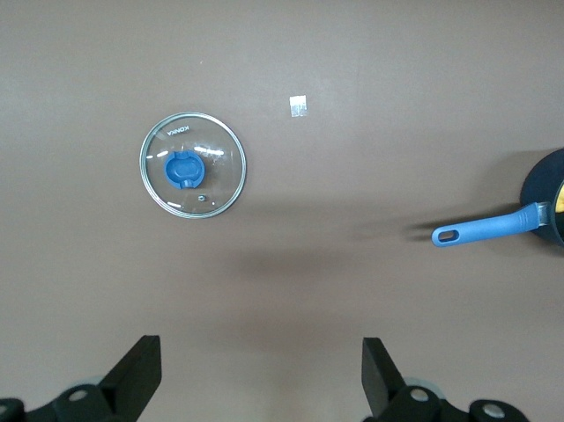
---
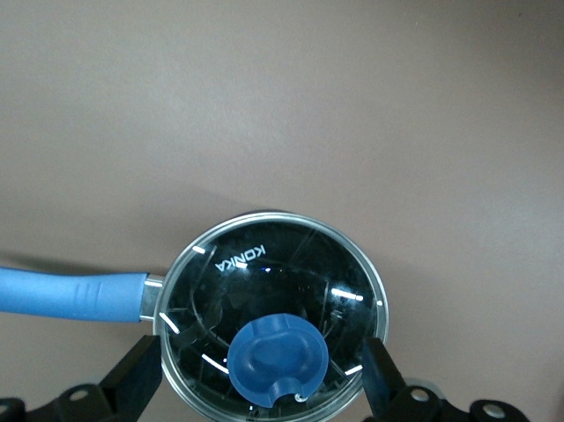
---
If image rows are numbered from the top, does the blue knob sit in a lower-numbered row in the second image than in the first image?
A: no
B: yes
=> A
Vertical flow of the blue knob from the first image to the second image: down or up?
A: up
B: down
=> B
